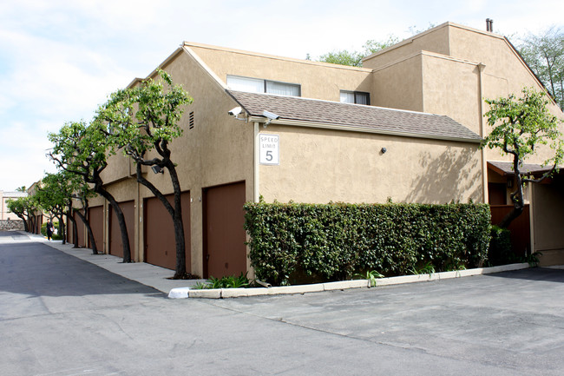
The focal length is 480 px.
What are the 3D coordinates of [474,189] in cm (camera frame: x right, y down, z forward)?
(633, 6, 1581)

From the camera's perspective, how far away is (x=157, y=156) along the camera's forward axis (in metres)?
18.8

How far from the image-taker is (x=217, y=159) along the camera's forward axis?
45.2 ft

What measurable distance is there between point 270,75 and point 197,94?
3942 mm

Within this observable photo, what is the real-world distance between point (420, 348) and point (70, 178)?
26.7 metres

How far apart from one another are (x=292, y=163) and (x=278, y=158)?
0.45m

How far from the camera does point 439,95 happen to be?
17.9 m

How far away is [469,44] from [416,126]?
737cm

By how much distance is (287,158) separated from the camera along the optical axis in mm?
12148

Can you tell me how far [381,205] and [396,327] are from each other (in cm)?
575

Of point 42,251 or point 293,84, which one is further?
point 42,251

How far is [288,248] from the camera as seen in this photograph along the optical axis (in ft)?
37.0

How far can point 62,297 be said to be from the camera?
11.3 metres

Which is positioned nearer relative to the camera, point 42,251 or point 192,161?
point 192,161

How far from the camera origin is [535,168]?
61.1 ft

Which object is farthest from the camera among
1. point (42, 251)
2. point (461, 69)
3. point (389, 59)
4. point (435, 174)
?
point (42, 251)

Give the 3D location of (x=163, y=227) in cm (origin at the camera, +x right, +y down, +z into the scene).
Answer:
(-457, 154, 1850)

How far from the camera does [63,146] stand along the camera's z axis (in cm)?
2116

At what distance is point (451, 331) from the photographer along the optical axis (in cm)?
714

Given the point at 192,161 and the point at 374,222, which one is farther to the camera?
the point at 192,161

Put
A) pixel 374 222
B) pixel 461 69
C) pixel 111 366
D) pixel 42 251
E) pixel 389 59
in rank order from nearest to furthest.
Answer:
pixel 111 366 → pixel 374 222 → pixel 461 69 → pixel 389 59 → pixel 42 251

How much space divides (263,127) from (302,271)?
3682mm

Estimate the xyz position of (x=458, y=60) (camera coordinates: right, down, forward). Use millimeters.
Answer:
(6762, -4885, 18375)
